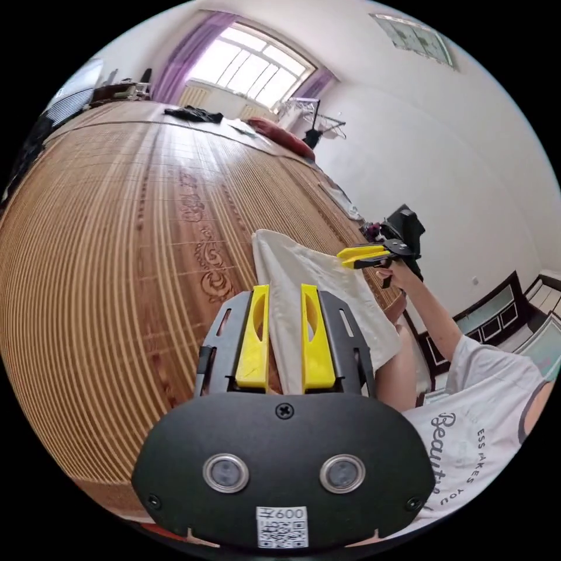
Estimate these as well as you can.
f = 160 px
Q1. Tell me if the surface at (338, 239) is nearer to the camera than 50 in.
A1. yes

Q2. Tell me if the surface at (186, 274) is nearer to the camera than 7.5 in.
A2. no

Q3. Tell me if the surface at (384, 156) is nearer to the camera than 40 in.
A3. no

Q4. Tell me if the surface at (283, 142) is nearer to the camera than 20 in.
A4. no

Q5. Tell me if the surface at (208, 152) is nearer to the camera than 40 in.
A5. yes

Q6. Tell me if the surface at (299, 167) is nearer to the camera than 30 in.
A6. no

